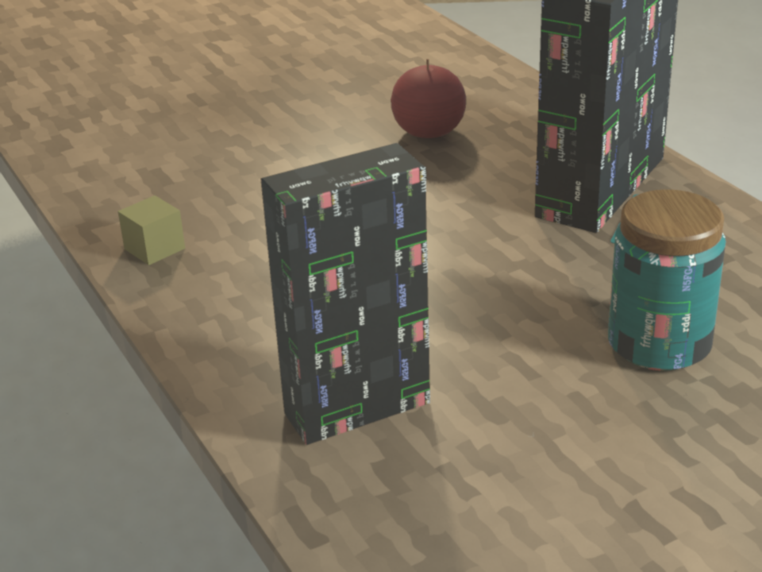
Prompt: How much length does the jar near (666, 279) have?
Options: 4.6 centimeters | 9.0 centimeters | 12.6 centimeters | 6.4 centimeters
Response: 12.6 centimeters

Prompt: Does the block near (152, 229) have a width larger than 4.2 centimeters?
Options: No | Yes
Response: Yes

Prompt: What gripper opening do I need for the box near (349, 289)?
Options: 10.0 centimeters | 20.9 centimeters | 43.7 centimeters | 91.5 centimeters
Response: 10.0 centimeters

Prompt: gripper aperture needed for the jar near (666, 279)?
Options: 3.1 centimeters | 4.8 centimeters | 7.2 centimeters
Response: 7.2 centimeters

